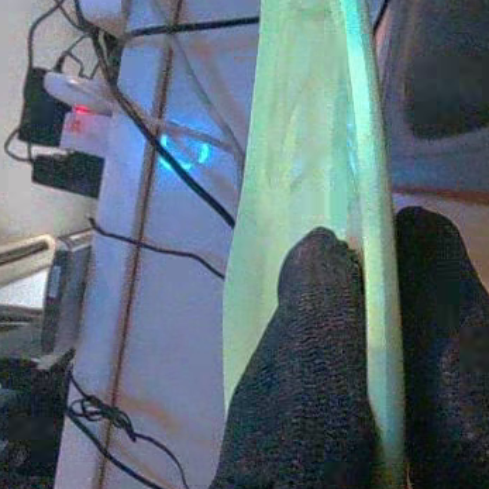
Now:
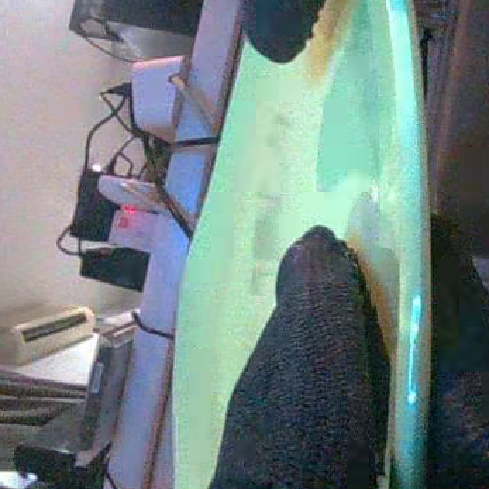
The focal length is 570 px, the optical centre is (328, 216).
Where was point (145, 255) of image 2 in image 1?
[100, 160]
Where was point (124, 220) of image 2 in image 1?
[76, 122]
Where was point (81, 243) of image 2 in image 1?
[31, 148]
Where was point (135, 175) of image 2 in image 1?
[87, 76]
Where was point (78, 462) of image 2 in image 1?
[40, 366]
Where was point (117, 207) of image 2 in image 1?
[68, 109]
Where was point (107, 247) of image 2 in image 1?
[59, 153]
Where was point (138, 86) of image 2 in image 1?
out of view
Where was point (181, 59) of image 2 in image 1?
out of view
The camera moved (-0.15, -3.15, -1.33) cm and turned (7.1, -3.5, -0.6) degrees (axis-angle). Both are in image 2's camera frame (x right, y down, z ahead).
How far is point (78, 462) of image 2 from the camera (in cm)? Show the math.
Same point in image 1: (40, 366)
Lens distortion: small
Without the rotation = (40, 366) rotated by (-7.1, 3.5, 0.6) degrees = (70, 436)
Parallax in y = 436 − 462 = -26 px
Pixels from centre = 436 − 216 = 220 px
Depth = (focal length × move down − pixels from centre × move ahead) / parallax = (570 × (-3.15) − 220 × (-1.33)) / (-26) = (-1795.5 − (-292.6)) / (-26) = -1502.9 / (-26) = 57.8 cm
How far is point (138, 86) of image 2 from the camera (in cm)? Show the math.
Same point in image 1: out of view, so can't triangulate
Depth ≈ 56.6 cm
